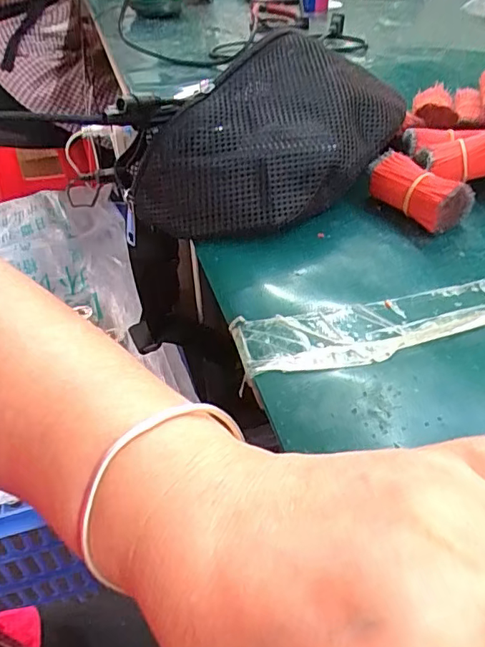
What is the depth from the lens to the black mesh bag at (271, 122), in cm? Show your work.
Edge pixels: (171, 235), (361, 65)
Real span across the view ≈ 19.3 cm
Span in the image = √((361 - 171)² + (235 - 65)²) = 255 px
Focal length ≈ 520 px
Depth = focal length · real span / span in the image = 520 · 19.3 / 255 = 39.4 cm
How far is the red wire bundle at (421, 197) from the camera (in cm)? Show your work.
Edge pixels: (369, 165), (467, 211)
Real span across the view ≈ 8.0 cm
Span in the image = √((467 - 369)² + (211 - 165)²) = 108 px
Depth = focal length · real span / span in the image = 520 · 8.0 / 108 = 38.5 cm
